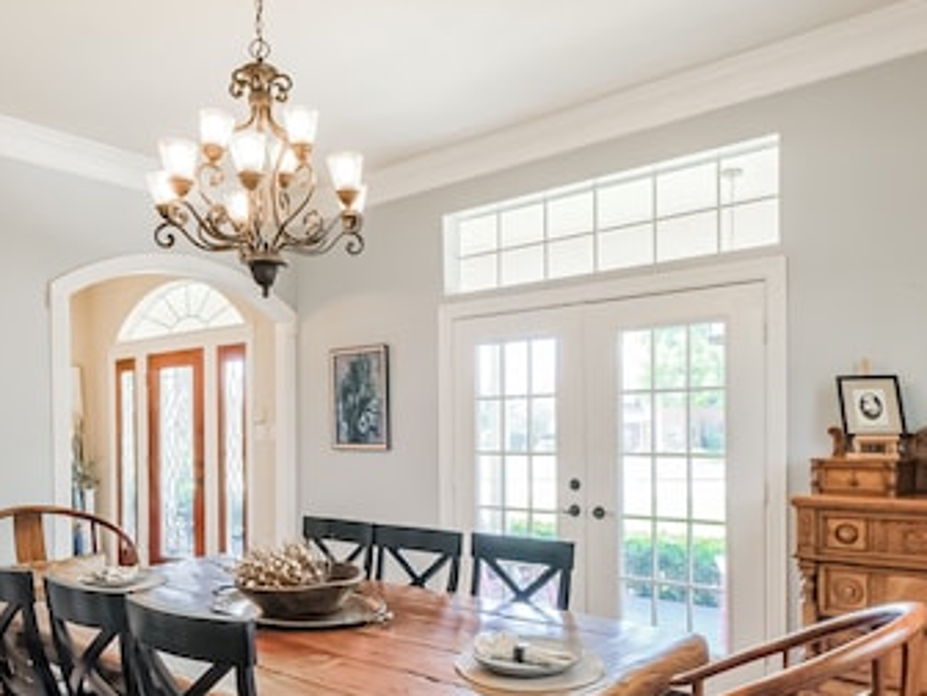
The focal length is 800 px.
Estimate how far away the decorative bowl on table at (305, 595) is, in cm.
231.6
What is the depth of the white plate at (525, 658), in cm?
188.3
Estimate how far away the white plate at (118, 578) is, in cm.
273.5
